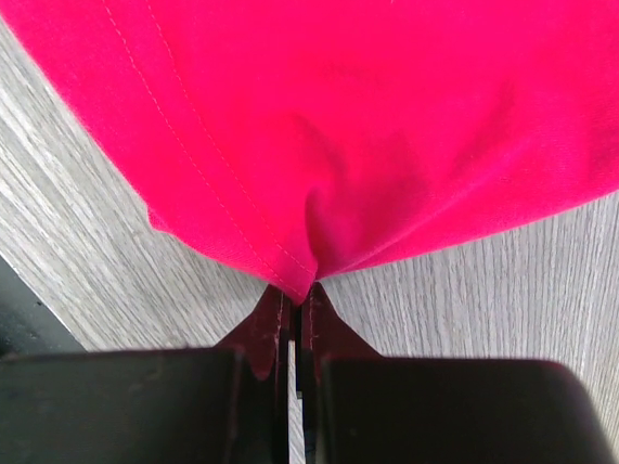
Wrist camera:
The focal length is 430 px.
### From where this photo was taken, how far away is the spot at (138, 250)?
about 134 mm

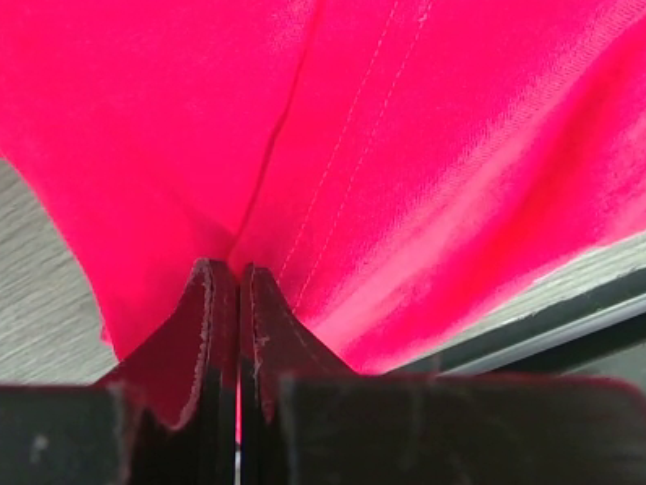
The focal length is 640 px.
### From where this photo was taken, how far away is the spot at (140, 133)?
about 159 mm

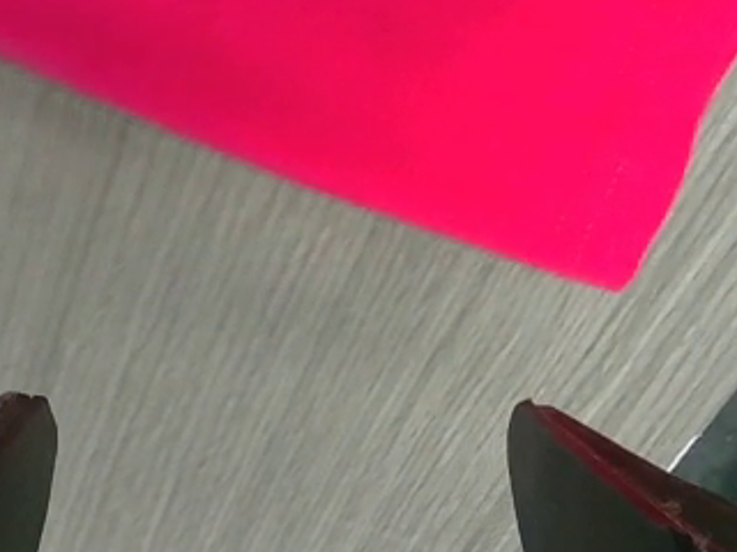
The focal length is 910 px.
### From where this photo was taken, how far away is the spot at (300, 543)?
about 254 mm

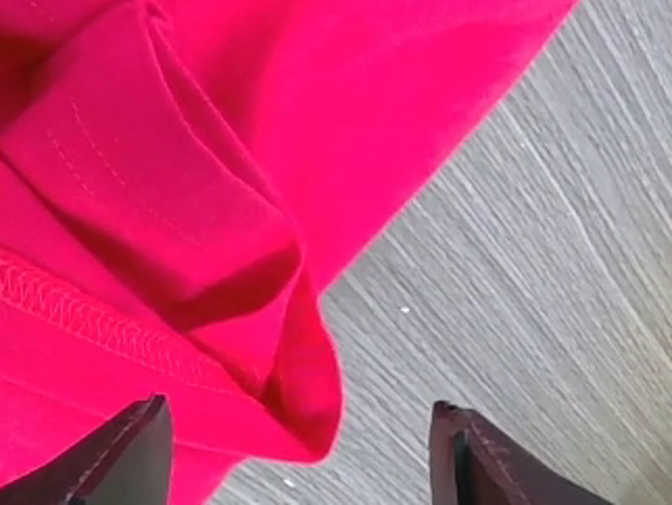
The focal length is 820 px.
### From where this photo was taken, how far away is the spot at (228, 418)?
about 190 mm

